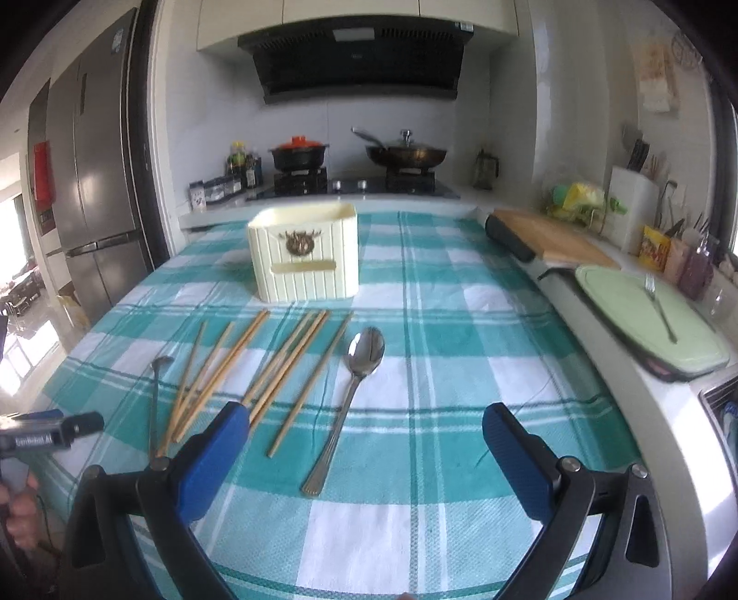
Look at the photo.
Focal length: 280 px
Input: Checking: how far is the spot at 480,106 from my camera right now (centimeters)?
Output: 98.7cm
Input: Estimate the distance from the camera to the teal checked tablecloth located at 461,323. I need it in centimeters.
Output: 37.4cm
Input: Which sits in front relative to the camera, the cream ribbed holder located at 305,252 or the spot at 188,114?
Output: the cream ribbed holder located at 305,252
